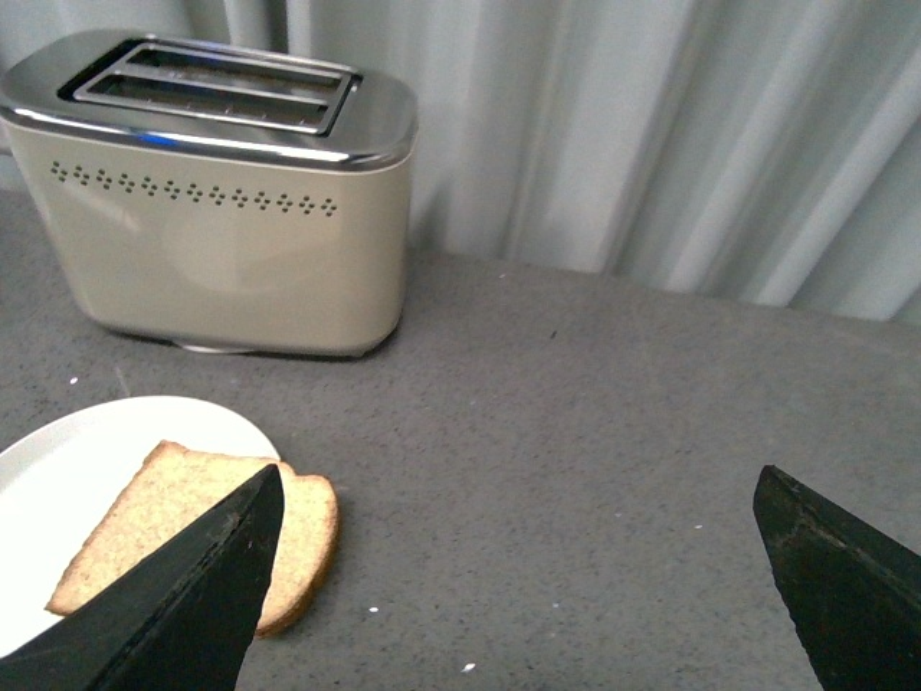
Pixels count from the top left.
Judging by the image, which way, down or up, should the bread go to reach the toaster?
up

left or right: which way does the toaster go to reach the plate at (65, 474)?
left

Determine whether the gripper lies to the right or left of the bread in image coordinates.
right

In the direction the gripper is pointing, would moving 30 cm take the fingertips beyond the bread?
Yes.

